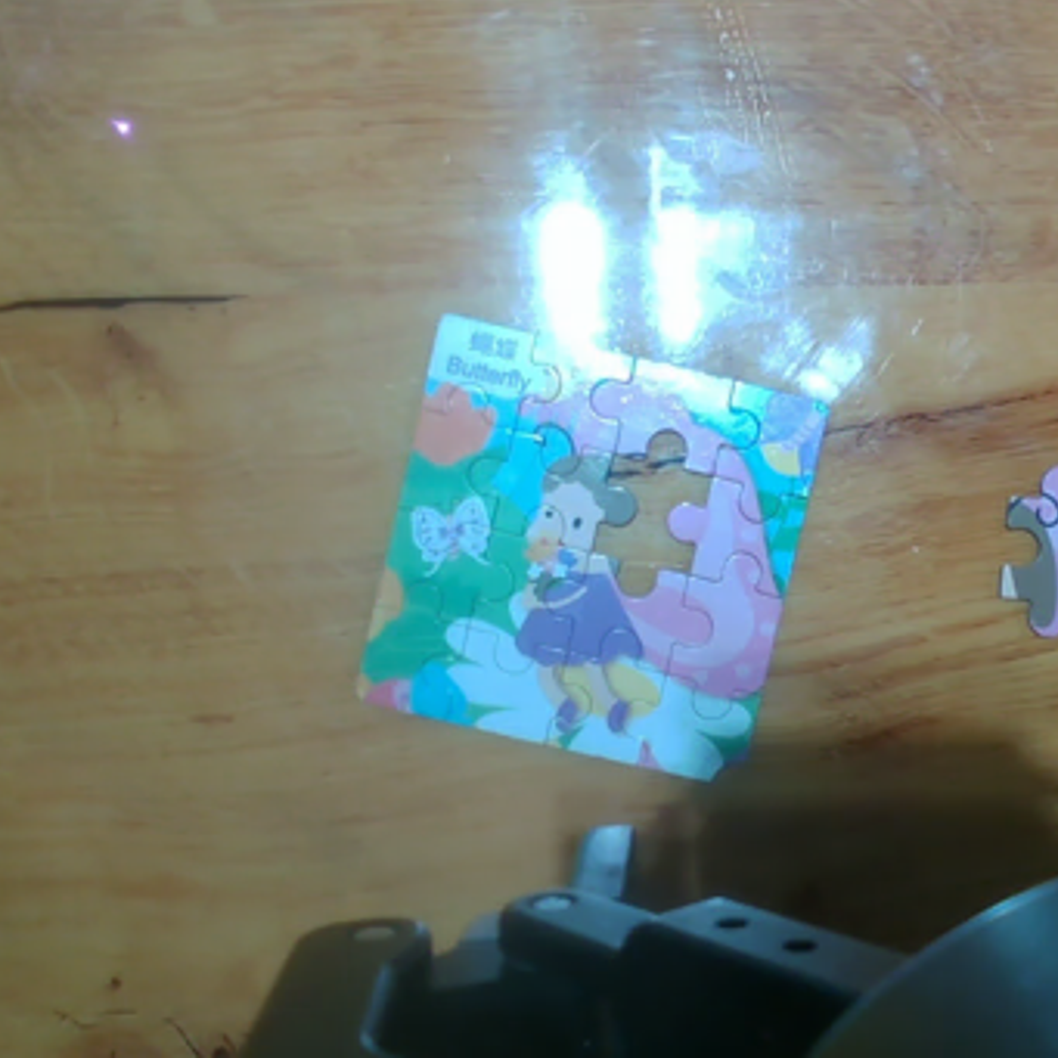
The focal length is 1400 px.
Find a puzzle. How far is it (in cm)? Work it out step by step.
Pixel: (522, 653)
Edge pixels: (399, 505), (782, 597)
Size in the image = sqrt((782 - 399)**2 + (597 - 505)**2) = 394 px
Actual size ~ 12.0 cm
Depth = focal length * actual size / size in the image = 1400 * 12.0 / 394 = 42.6 cm
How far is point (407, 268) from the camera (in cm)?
42.6
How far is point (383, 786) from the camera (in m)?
0.430
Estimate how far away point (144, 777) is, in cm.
43.1
